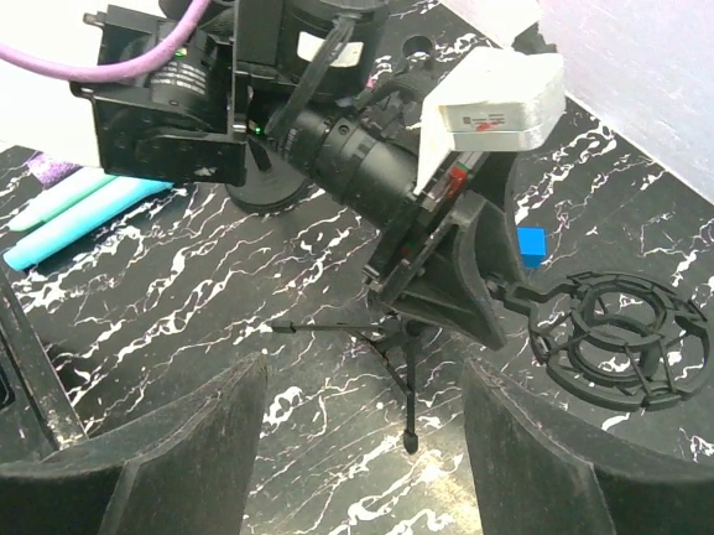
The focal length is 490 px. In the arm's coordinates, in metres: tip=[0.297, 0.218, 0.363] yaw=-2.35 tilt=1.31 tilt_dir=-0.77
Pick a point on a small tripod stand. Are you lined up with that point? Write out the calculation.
Small tripod stand: at (397, 333)
Spot straight below the gripper: (389, 481)
Error right in the image ≈ 0.012 m
Error up in the image ≈ 0.147 m
Image right, in the arm's axes = (cos(yaw), sin(yaw)) = (cos(-2.35), sin(-2.35)) = (-0.703, -0.711)
Image up, in the arm's axes = (-sin(yaw), cos(yaw)) = (0.711, -0.703)
Move = error right × image right + error up × image up = 0.012 × (-0.703, -0.711) + 0.147 × (0.711, -0.703) = (0.096, -0.112) m
Target = tip + move = (0.297, 0.218) + (0.096, -0.112) = (0.393, 0.106) m
Length of the move = √(0.096² + (-0.112)²) = 0.148 m
Lined up (within 0.02 m)? 0.148 ≥ 0.02, so no
